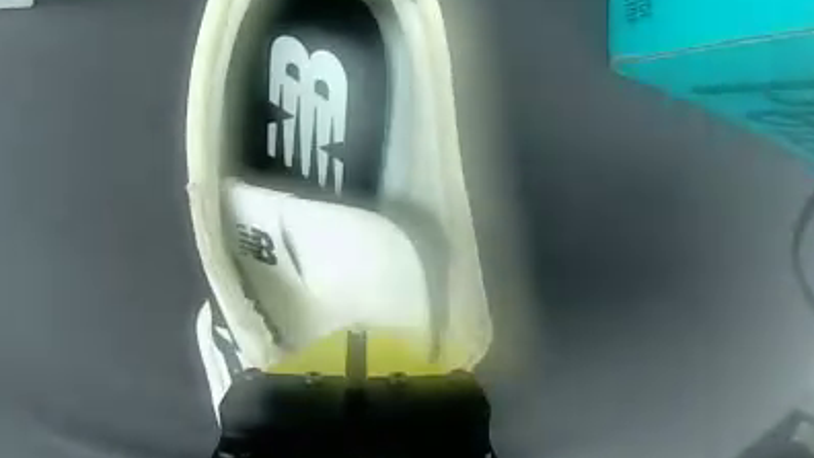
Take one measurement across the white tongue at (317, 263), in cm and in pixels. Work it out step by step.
Real size ≈ 4.7 cm
Opposite edges: (241, 266), (419, 261)
Size in the image = √((419 - 241)² + (266 - 261)²) = 178 px
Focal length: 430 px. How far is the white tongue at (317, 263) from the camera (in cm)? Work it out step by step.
Distance from the camera = focal length · real size / size in the image = 430 · 4.7 / 178 = 11.4 cm
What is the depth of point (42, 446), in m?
0.187
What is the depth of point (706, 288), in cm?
24.9
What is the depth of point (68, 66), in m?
0.177
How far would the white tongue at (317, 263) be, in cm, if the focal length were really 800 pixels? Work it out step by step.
Distance from the camera = focal length · real size / size in the image = 800 · 4.7 / 178 = 21.1 cm
